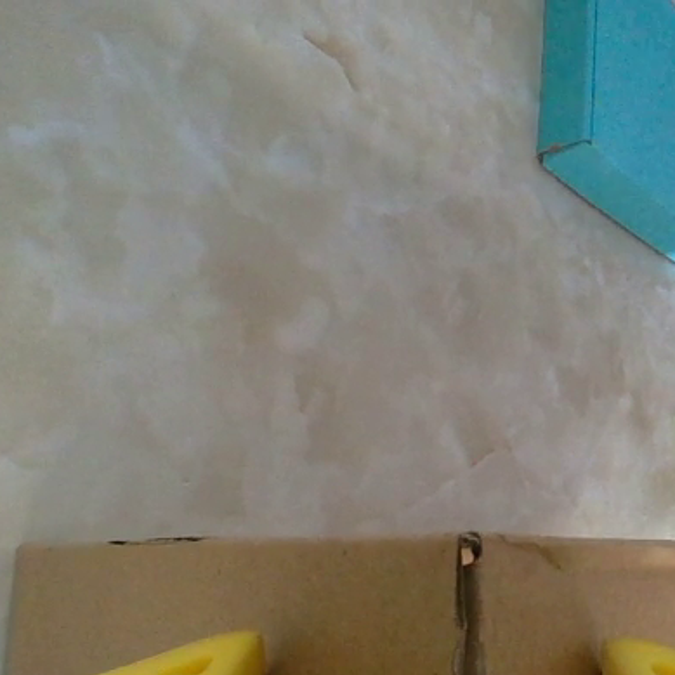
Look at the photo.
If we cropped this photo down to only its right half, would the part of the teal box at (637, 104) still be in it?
yes
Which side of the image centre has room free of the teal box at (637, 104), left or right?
left
